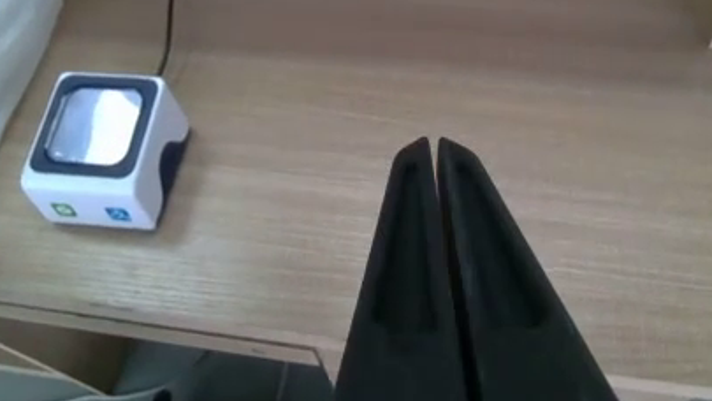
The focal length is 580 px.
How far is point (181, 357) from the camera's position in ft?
3.785

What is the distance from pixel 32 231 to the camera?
0.488 metres

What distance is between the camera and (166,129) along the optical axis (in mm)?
485

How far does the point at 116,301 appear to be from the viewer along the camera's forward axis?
1.478 feet

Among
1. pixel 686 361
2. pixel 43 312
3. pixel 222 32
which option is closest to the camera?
pixel 686 361

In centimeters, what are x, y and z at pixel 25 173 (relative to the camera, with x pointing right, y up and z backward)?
(-25.2, 2.1, -45.0)

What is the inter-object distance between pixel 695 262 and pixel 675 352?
7.9cm

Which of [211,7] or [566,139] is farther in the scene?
[211,7]

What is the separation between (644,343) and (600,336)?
32 mm

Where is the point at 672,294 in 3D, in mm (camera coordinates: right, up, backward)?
(244, -72, -432)

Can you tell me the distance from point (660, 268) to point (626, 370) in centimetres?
9.0

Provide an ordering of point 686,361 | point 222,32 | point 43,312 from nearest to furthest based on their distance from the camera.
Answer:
1. point 686,361
2. point 43,312
3. point 222,32

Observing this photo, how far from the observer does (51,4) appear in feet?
1.922

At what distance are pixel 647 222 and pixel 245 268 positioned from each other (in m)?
0.329

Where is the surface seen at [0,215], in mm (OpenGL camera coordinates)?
(-299, -12, -498)

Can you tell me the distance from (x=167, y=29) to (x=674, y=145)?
0.506m

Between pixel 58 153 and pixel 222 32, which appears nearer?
pixel 58 153

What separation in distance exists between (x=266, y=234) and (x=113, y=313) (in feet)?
0.432

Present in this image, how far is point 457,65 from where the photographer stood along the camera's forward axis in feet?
1.848

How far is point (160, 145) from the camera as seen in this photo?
0.477 meters

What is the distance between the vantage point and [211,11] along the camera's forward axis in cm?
62.2

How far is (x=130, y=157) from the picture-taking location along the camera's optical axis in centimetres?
44.9
